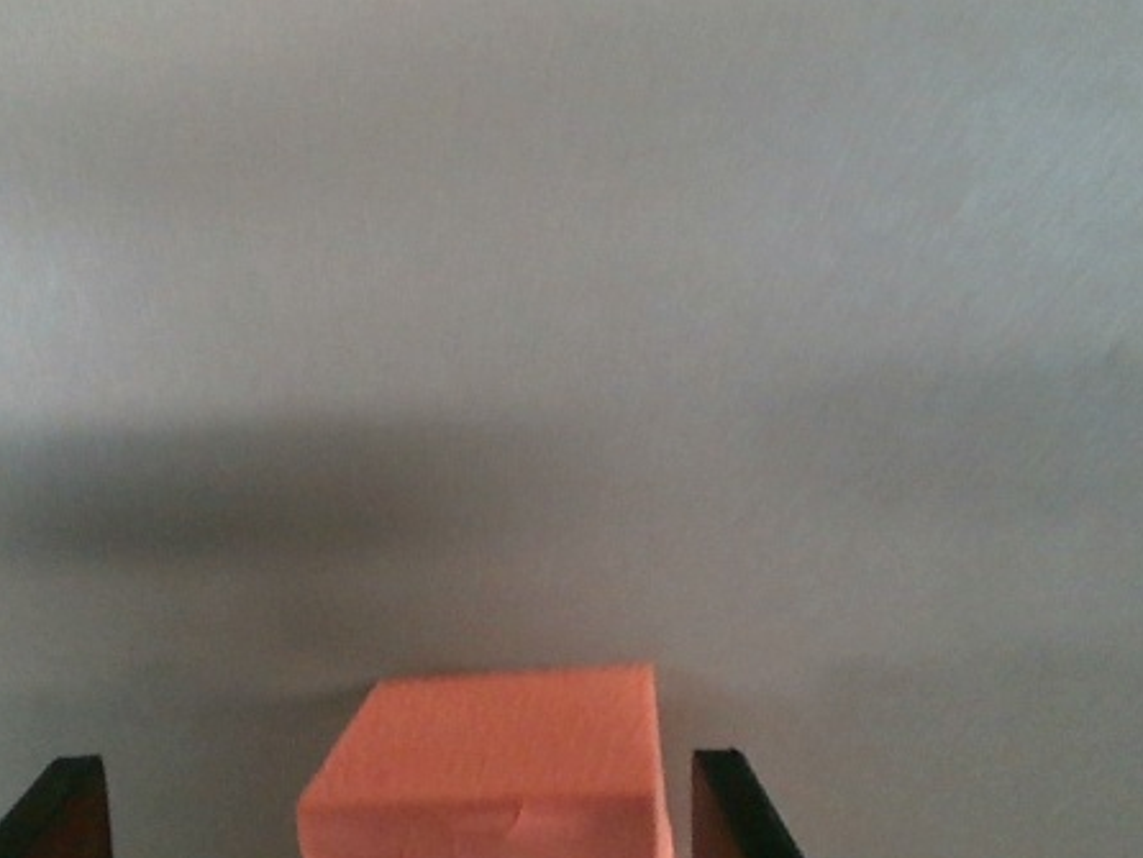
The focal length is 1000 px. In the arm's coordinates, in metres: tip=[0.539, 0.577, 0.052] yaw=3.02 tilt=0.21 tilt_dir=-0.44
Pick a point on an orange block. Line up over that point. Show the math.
Orange block: pixel (488, 838)
Spot straight below the gripper: (402, 769)
Offset right in the image ≈ 0.017 m
Offset up in the image ≈ -0.002 m
Image right, in the arm's axes = (cos(yaw), sin(yaw)) = (cos(3.02), sin(3.02)) = (-0.993, 0.121)
Image up, in the arm's axes = (-sin(yaw), cos(yaw)) = (-0.121, -0.993)
Move = offset right * image right + offset up * image up = 0.017 * (-0.993, 0.121) + (-0.002) * (-0.121, -0.993) = (-0.017, 0.004) m
Goal = tip + move = (0.539, 0.577) + (-0.017, 0.004) = (0.522, 0.581) m
Distance to move = sqrt((-0.017)^2 + 0.004^2) = 0.017 m
Lined up already (within 0.02 m)? 0.017 < 0.02, so yes
